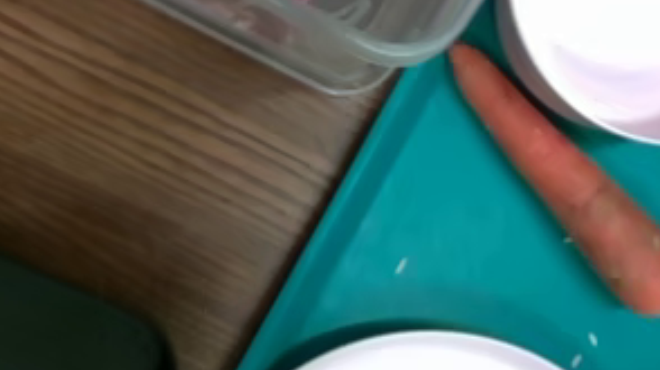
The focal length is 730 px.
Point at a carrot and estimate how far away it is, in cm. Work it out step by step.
Position in the image: (625, 243)
Edge pixels: (541, 198), (587, 158)
Size in pixels = sqrt((587 - 541)**2 + (198 - 158)**2) = 61 px
Physical size ~ 2.2 cm
Depth = focal length * physical size / size in pixels = 730 * 2.2 / 61 = 26.3 cm
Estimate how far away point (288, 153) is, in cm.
29.4
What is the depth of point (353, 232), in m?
0.292
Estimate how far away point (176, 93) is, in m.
0.293
